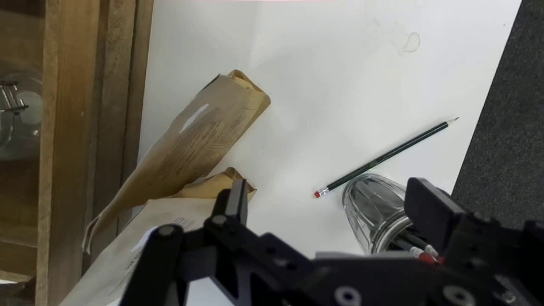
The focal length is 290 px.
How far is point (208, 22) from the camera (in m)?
0.323
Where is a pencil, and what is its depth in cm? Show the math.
Pixel: (444, 124)
Edge pixels: (314, 196), (458, 117)
Span in the image = √((458 − 314)² + (196 − 117)²) = 164 px
Physical span ≈ 19.1 cm
Depth = focal length × physical span / span in the image = 290 × 19.1 / 164 = 33.8 cm
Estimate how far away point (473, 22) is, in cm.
32.0
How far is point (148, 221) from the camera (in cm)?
17.9
